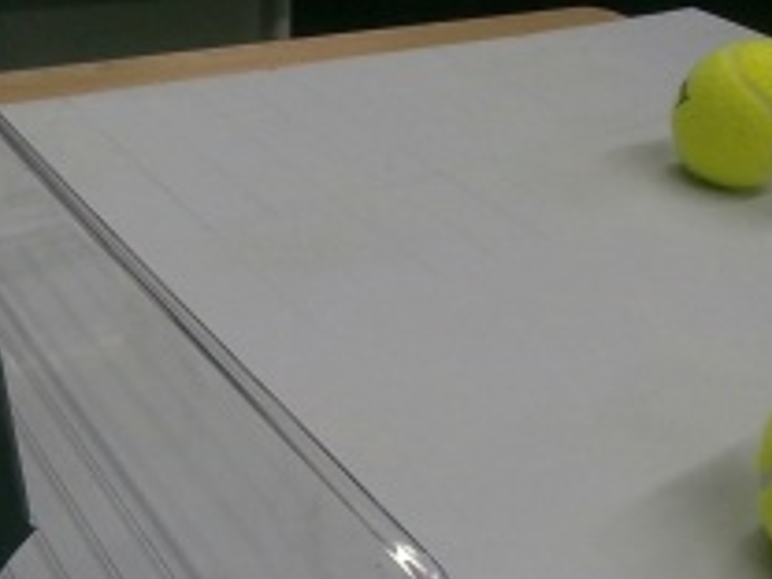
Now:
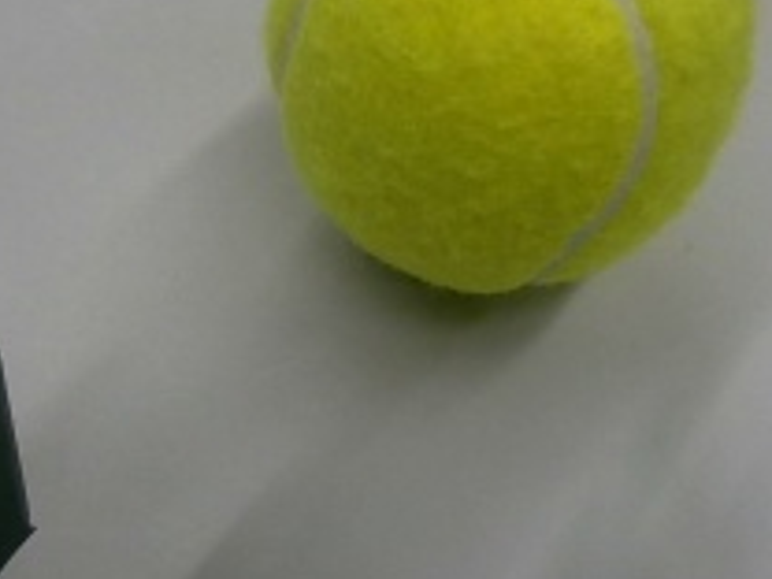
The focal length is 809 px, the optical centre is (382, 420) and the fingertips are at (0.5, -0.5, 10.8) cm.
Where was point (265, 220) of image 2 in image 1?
[706, 536]
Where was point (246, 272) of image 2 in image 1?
[695, 565]
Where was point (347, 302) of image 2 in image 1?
out of view
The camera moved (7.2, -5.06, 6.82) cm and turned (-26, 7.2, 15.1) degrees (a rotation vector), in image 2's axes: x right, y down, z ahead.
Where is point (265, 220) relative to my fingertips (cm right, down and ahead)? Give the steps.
Same point in image 1: (706, 536)
Lens distortion: small
With the camera's turn undone = (706, 536) rotated by (26, -7.2, -15.1) degrees = (578, 87)
Parallax in x = 578 - 265 = 313 px
Pixels from centre = 578 - 382 = 196 px
Depth = (focal length × move right - pixels from centre × move ahead) / parallax = (809 × 7.2 - 196 × 6.82) / 313 = (5824.8 - 1336.72) / 313 = 4488.08 / 313 = 14.3 cm
Right of the camera = (x - centre x) × depth / focal length = (265 - 382) × 14.3 / 809 = -2.1 cm
Down from the camera = (y - centre y) × depth / focal length = (220 - 420) × 14.3 / 809 = -3.5 cm
Offset = (right, down, depth) - fingertips = (-2.1, -3.5, 14.3) - (0.5, -0.5, 10.8) = (-2.6, -3.0, 3.5) cm
Would the fingertips close on that exact spot? no
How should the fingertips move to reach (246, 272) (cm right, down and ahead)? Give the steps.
Same point in image 1: (695, 565)
Lens distortion: small
With the camera's turn undone = (695, 565) rotated by (26, -7.2, -15.1) degrees = (571, 121)
Parallax in x = 571 - 246 = 325 px
Pixels from centre = 571 - 382 = 189 px
Depth = (focal length × move right - pixels from centre × move ahead) / parallax = (809 × 7.2 - 189 × 6.82) / 325 = (5824.8 - 1288.98) / 325 = 4535.82 / 325 = 14.0 cm
Right of the camera = (x - centre x) × depth / focal length = (246 - 382) × 14.0 / 809 = -2.4 cm
Down from the camera = (y - centre y) × depth / focal length = (272 - 420) × 14.0 / 809 = -2.6 cm
Offset = (right, down, depth) - fingertips = (-2.4, -2.6, 14.0) - (0.5, -0.5, 10.8) = (-2.9, -2.1, 3.2) cm
Would the fingertips close on that exact spot? no
